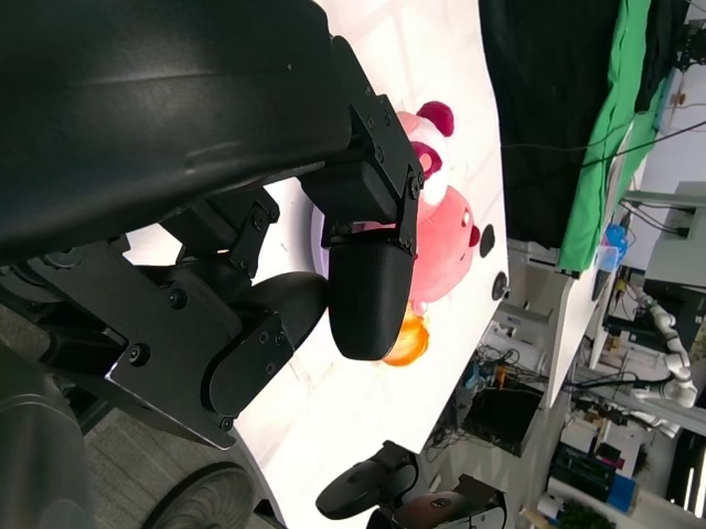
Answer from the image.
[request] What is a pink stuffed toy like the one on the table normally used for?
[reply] Cuddling, play or decoration
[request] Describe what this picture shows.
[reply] A black robotic gripper reaches over a white table holding a pink stuffed toy and a shiny orange item, with a cluttered lab in the background.
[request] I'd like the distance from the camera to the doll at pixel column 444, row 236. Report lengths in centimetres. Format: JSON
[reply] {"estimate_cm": 37}
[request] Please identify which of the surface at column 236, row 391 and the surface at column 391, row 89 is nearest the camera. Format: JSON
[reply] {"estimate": "surface at column 236, row 391"}
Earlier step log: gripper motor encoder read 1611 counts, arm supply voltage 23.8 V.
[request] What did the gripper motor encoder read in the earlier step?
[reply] The gripper motor encoder read 1611 counts.
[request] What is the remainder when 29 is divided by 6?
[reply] Five
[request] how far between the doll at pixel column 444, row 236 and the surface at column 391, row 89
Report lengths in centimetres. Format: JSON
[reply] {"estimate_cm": 16}
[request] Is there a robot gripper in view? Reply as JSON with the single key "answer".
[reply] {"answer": "yes"}
